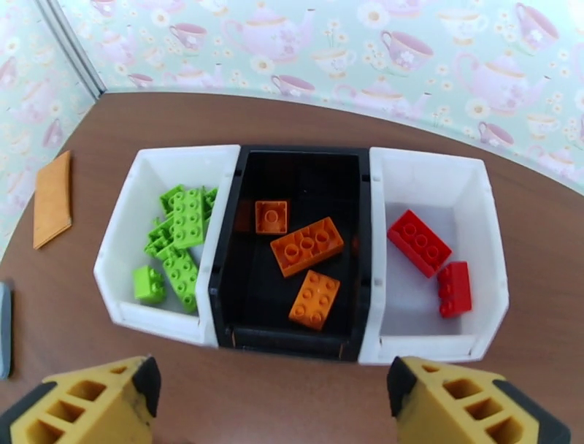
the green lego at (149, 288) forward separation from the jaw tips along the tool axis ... 6.2 inches
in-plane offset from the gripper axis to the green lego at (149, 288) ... 5.2 inches to the left, 3.8 inches down
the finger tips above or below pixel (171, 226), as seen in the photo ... below
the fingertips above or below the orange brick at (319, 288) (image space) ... below
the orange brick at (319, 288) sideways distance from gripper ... 1.2 inches to the right
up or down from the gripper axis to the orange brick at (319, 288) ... down
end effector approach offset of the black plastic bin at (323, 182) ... 9.1 inches
